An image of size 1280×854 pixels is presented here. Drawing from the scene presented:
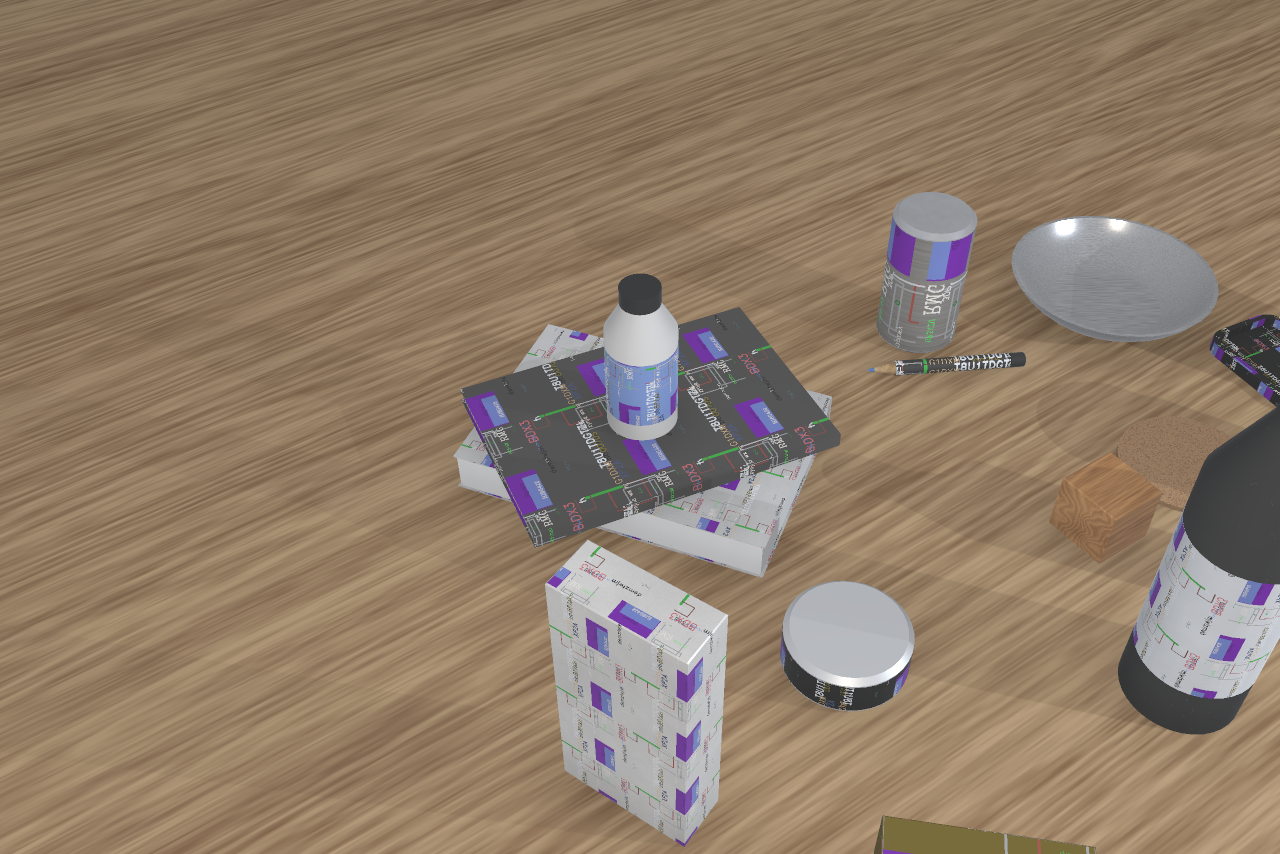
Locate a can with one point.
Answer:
(925, 271)

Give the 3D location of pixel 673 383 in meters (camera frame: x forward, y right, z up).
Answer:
(0.905, 0.024, 0.031)

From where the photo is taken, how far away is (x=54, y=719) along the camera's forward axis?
2.668ft

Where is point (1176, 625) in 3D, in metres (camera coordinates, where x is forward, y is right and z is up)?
(0.743, 0.318, -0.117)

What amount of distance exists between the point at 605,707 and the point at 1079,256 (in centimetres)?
68.1

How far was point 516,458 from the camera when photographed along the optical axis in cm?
91.5

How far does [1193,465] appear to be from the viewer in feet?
3.135

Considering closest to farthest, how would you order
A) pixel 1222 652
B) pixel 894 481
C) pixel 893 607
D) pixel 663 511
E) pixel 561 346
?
pixel 1222 652 < pixel 893 607 < pixel 663 511 < pixel 894 481 < pixel 561 346

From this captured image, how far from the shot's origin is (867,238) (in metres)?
1.179

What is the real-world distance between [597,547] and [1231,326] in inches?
26.40

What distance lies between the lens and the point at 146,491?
0.958 meters

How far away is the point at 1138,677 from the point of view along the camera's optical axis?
79.4 cm

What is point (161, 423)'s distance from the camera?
1.012 metres

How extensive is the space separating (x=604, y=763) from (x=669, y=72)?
901 millimetres

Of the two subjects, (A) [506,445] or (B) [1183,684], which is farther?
(A) [506,445]

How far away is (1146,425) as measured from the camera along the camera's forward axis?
3.240ft

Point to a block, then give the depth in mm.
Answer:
(1105, 507), 867 mm

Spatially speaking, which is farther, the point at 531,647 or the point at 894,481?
the point at 894,481

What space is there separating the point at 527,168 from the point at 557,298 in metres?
0.217
